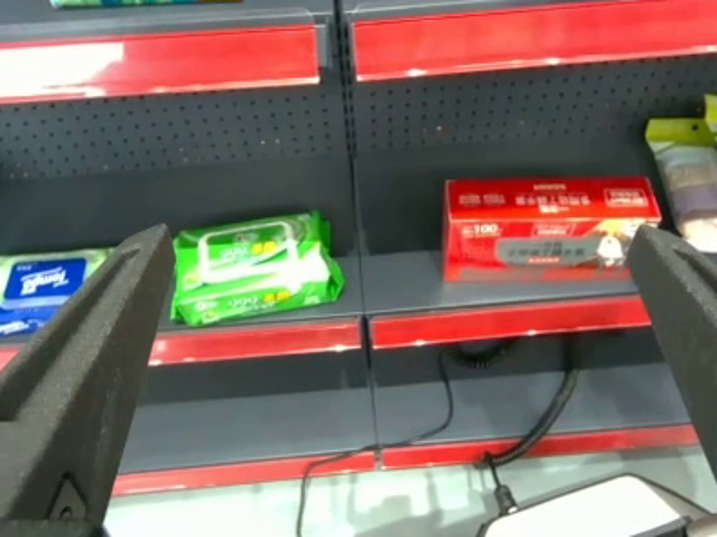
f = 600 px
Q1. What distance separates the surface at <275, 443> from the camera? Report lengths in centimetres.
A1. 88.6

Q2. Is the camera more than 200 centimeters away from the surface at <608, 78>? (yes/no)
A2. no

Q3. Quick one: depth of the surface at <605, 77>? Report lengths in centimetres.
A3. 72.9

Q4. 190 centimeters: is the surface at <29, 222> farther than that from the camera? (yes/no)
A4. no

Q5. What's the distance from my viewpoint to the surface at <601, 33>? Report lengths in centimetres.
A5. 37.1

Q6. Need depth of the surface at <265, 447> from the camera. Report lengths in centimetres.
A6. 88.5

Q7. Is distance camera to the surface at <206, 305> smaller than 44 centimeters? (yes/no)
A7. no

